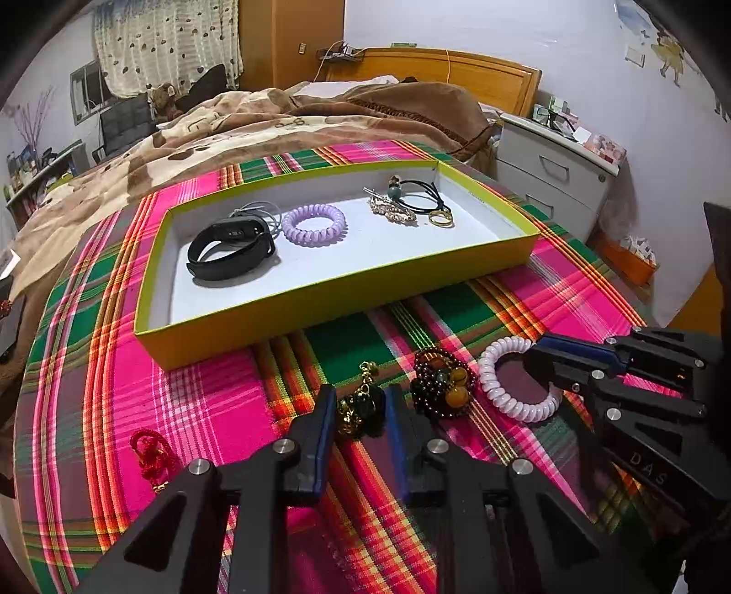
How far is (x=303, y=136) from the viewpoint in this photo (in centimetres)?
61.0

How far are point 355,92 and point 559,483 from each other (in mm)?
1263

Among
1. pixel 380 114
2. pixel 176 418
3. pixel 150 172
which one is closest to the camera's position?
pixel 176 418

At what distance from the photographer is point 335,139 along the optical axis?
0.58 meters

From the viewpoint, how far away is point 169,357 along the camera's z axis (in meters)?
0.12

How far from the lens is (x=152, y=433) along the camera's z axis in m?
0.09

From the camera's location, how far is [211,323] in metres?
0.12

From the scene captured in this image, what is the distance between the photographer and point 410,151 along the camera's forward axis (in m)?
0.39

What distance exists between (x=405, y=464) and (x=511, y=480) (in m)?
0.03

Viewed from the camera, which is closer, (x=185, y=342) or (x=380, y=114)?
(x=185, y=342)

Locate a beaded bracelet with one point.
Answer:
(441,382)

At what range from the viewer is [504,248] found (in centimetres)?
17.3

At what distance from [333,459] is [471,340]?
0.10 m

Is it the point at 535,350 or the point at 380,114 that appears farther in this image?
the point at 380,114

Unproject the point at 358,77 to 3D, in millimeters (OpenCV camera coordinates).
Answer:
(-25, -1558, 1309)

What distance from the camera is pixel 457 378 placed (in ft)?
0.38

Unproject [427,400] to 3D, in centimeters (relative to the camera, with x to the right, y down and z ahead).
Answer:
(2.8, 3.4, 11.4)

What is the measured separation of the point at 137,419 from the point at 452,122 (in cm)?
95.6
